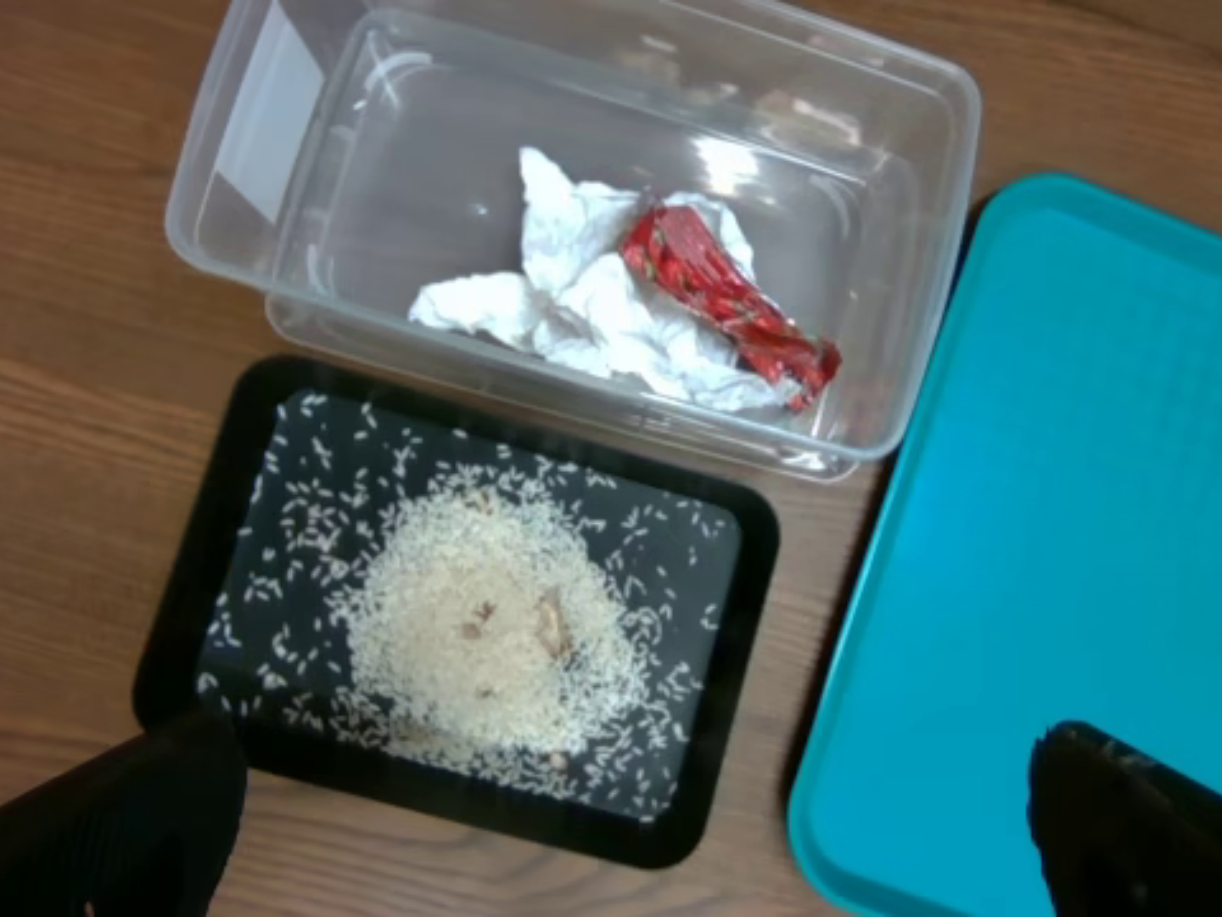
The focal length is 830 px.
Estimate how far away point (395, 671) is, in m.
0.41
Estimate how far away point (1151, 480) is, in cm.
46.5
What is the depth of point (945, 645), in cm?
44.6
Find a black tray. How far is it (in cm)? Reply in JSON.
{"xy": [596, 826], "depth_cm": 41.8}
